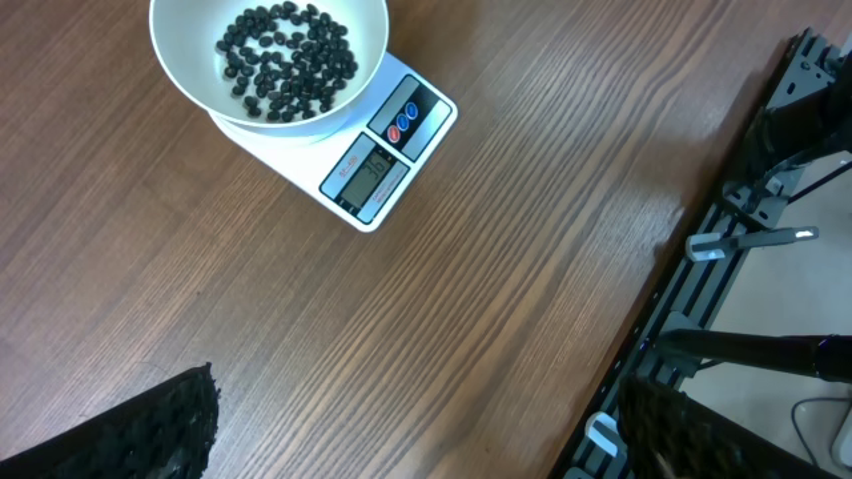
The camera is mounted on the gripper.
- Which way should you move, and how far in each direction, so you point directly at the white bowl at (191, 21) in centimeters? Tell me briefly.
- Go 18.4 cm left and 7.9 cm up.
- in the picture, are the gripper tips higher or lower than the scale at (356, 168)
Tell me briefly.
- The gripper tips are lower in the picture.
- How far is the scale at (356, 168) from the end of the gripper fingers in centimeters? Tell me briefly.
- About 31.0 cm straight-line.
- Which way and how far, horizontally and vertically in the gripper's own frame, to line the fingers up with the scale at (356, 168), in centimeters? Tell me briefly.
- Go 6.3 cm left and 3.8 cm down.
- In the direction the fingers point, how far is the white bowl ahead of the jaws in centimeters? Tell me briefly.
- Roughly 30.3 cm ahead of the tips.
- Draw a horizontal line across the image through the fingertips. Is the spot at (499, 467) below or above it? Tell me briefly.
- In the image, the spot at (499, 467) is below the fingertips.
